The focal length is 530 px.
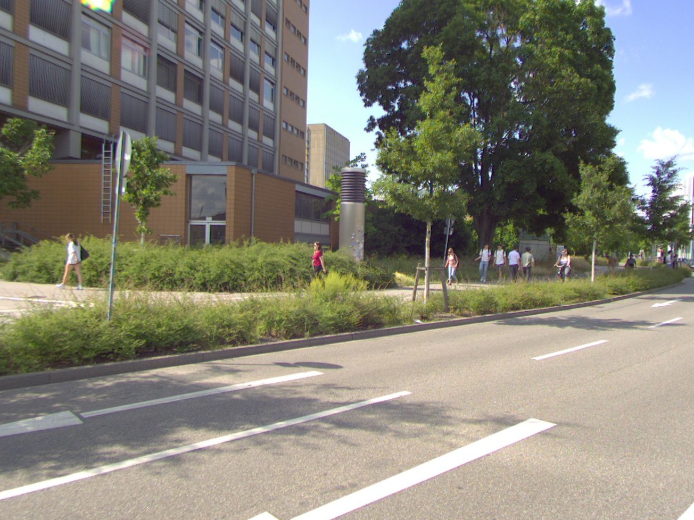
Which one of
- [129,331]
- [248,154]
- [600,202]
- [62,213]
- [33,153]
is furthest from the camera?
[248,154]

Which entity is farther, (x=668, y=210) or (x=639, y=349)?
(x=668, y=210)

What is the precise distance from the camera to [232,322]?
833 cm

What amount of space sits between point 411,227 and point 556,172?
59.2ft

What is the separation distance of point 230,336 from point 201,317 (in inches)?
22.2

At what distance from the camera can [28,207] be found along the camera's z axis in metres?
22.0

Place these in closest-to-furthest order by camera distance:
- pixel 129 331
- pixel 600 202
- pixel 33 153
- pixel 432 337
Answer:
1. pixel 129 331
2. pixel 432 337
3. pixel 600 202
4. pixel 33 153

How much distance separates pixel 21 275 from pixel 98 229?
8082 mm

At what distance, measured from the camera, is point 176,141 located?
39.3 m

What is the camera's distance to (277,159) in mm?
55854

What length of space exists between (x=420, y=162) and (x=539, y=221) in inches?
1067

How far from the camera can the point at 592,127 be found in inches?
1164

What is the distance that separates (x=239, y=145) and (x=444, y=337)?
42068 mm

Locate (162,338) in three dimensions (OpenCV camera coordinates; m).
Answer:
(-2.65, 1.08, 7.50)

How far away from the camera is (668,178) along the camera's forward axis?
29812mm

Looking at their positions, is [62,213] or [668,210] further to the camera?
[668,210]

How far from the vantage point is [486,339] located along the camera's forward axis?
9764 mm

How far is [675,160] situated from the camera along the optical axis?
29491mm

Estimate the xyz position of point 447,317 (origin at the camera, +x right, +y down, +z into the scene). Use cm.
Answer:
(227, 125, 1213)

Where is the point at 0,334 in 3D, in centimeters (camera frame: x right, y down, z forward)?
(-430, 89, 642)

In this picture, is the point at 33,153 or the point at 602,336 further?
the point at 33,153

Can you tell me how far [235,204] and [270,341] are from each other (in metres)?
16.6

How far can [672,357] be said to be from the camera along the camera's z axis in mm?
8183
